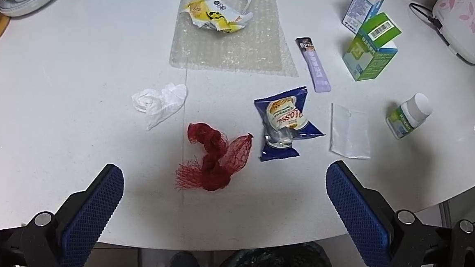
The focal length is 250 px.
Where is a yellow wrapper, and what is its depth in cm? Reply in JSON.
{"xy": [216, 16], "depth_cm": 35.7}
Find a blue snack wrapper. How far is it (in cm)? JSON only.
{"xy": [283, 122], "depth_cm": 26.8}
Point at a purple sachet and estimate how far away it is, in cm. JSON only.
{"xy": [316, 65], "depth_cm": 36.6}
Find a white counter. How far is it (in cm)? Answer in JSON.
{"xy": [41, 92], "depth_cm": 30.6}
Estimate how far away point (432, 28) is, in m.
0.511
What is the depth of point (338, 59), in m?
0.387
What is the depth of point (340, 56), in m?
0.391
